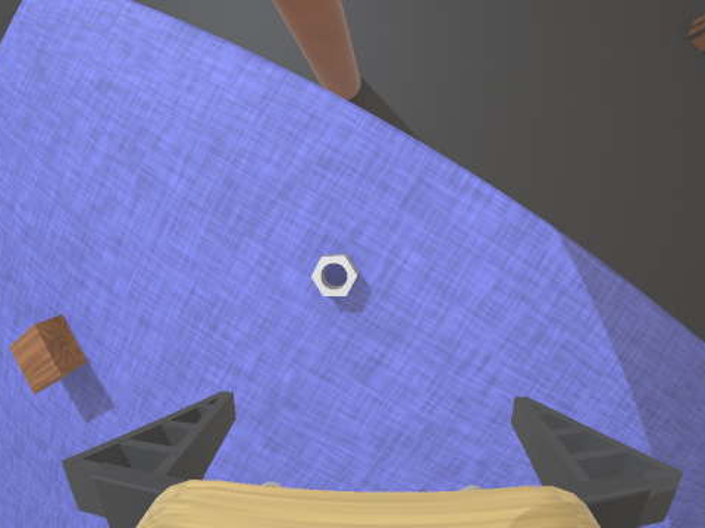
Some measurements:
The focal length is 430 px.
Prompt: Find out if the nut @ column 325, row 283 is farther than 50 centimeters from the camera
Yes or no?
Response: no

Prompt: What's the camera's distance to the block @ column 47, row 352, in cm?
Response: 20.9 centimeters

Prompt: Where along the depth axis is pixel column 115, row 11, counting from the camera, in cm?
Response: 20.8 centimeters

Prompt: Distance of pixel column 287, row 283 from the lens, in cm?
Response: 21.9 centimeters

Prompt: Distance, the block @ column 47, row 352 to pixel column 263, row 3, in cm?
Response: 104.7 centimeters

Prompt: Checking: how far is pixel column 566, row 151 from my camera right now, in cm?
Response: 94.9 centimeters

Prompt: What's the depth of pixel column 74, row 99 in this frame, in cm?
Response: 21.7 centimeters

